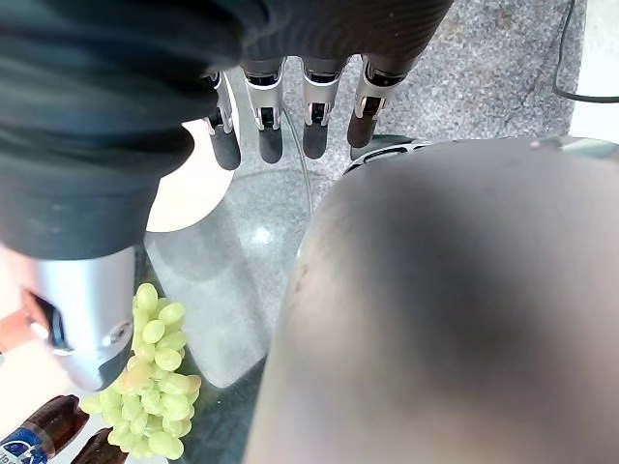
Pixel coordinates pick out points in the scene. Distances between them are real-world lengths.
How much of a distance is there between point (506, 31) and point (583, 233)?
695 mm

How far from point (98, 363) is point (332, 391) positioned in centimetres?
5.6

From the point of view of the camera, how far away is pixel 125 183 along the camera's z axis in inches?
1.98

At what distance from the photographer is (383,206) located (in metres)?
0.112

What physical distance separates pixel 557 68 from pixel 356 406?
2.551 ft

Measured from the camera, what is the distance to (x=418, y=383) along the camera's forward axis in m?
0.073

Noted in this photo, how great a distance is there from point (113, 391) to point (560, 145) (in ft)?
1.132

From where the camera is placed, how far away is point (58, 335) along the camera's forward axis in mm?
62

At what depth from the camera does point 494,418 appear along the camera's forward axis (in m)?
0.066

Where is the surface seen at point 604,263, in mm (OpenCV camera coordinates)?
(86, 4, 85)

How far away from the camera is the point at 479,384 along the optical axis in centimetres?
7.1

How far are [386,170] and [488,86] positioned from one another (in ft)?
2.081

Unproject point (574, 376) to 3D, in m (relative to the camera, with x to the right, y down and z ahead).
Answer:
(0.063, 0.029, 0.069)

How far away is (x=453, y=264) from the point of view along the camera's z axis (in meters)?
0.091

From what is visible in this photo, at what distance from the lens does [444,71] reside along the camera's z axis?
602 millimetres

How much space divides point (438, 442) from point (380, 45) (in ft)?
0.297

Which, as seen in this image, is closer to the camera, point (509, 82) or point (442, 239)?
point (442, 239)

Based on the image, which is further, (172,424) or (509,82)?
(509,82)

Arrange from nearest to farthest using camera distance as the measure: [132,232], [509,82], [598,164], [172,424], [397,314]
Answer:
[132,232] < [397,314] < [598,164] < [172,424] < [509,82]

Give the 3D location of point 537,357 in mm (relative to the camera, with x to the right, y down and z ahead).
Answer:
(57, 26, 72)

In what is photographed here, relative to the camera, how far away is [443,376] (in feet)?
0.239

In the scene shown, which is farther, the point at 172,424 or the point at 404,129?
the point at 404,129

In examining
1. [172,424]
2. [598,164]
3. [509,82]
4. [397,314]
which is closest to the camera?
[397,314]
